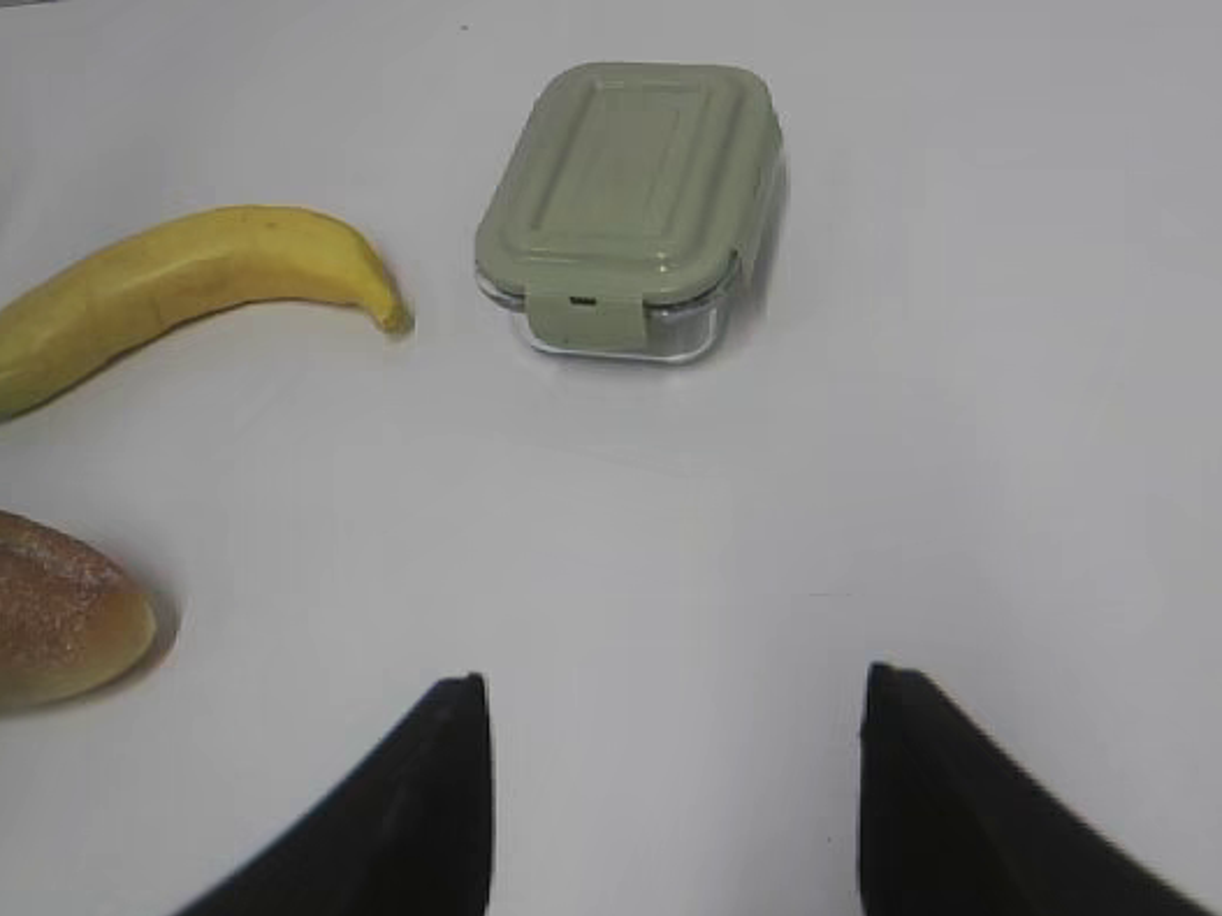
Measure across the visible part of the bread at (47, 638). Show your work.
True size ~ 5.7 cm
Endpoints: (47, 529), (47, 701)
Size in pixels = 701 - 529 = 172 px
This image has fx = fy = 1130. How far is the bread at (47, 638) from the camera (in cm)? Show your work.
Distance = focal length * true size / size in pixels = 1130 * 5.7 / 172 = 37.4 cm
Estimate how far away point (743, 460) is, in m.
0.43
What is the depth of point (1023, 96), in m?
0.54
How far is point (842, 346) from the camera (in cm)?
46.2
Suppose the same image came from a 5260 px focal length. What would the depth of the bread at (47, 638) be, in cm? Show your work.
Distance = focal length * true size / size in pixels = 5260 * 5.7 / 172 = 174.3 cm
